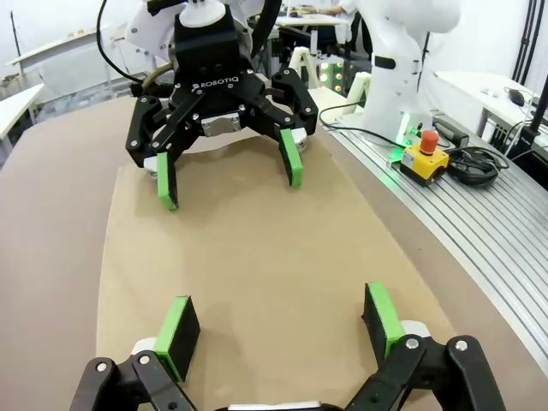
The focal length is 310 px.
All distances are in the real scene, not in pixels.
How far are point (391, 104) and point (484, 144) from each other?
376 millimetres

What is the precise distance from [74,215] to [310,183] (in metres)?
0.30

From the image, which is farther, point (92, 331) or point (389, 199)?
point (389, 199)

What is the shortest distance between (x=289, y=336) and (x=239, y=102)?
0.18 metres

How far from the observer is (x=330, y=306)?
0.478ft

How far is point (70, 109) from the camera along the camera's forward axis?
2504mm

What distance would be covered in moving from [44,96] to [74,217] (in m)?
3.43

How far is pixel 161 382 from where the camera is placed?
88mm

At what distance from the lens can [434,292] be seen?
0.26 meters

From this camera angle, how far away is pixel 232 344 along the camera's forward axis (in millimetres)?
133

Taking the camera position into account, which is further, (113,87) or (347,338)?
(113,87)

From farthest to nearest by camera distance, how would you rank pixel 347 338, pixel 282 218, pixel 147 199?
pixel 147 199 → pixel 282 218 → pixel 347 338

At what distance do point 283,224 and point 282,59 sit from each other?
2379 mm

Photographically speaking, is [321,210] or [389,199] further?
[389,199]

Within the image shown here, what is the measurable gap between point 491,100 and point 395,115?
450mm

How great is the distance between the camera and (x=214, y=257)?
6.83 inches

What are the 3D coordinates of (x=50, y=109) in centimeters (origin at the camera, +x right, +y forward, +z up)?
(-237.6, 256.7, 107.0)

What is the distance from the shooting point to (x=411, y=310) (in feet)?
0.46

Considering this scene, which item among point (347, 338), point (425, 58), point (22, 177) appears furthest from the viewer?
point (425, 58)

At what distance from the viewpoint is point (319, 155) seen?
255 millimetres

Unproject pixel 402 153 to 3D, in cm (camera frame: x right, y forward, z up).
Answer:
(29.2, 66.9, 13.0)

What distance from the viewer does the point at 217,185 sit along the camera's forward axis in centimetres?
22.5

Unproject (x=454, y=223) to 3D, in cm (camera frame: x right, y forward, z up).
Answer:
(33.8, 52.1, -2.6)
